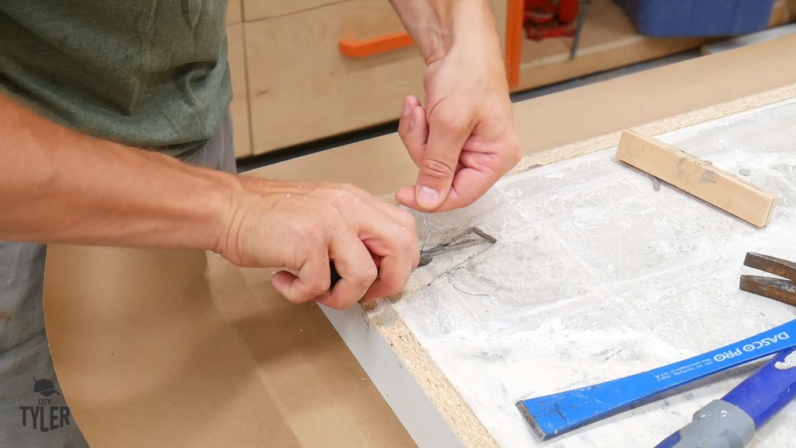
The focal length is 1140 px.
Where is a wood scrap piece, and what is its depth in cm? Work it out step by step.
Location: (696, 177)
Opposite edges: (619, 140), (770, 214)
Apparent span = √((770 - 619)² + (214 - 140)²) = 168 px
Physical span ≈ 11.5 cm
Distance = focal length × physical span / apparent span = 1140 × 11.5 / 168 = 78.0 cm
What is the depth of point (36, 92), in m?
0.76
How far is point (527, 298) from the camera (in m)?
0.71
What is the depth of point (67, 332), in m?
0.76
